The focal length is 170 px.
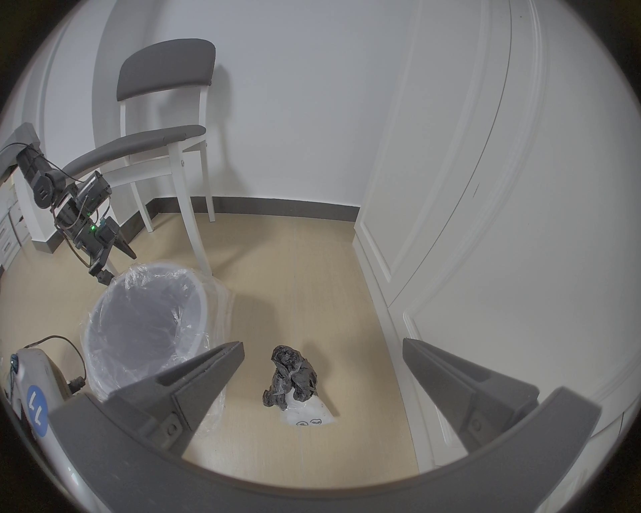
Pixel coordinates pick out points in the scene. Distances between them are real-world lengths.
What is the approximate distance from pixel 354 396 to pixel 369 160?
0.91 m

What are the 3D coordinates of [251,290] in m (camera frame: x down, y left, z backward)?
(0.103, 0.219, -0.524)

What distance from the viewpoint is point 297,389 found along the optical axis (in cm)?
23.7

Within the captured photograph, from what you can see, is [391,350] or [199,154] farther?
[199,154]

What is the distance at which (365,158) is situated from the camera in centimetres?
73.3

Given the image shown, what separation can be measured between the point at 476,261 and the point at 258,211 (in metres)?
0.89

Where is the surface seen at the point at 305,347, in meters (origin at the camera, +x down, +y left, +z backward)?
(0.235, 0.039, -0.422)

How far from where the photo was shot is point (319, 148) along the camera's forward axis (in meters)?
0.69

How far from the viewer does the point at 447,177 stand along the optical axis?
10.16 inches

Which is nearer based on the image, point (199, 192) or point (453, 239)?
point (453, 239)

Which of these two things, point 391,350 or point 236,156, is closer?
point 391,350

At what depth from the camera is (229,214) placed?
82.1 cm

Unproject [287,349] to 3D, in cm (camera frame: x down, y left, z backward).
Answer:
(15.4, 5.5, -26.8)

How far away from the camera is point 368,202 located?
0.61 meters

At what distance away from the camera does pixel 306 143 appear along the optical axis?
66.4cm

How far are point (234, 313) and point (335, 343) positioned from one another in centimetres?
29.9

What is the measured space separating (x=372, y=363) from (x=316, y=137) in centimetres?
85.4

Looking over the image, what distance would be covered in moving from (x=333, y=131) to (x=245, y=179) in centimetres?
45.5

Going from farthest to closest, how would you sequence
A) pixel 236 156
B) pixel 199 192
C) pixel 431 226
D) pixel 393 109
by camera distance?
pixel 199 192 > pixel 236 156 > pixel 393 109 > pixel 431 226

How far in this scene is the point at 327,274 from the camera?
63.4 cm

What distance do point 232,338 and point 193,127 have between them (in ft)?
1.92

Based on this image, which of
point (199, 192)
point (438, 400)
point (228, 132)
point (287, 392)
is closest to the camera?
point (438, 400)

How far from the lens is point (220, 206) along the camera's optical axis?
2.596 ft
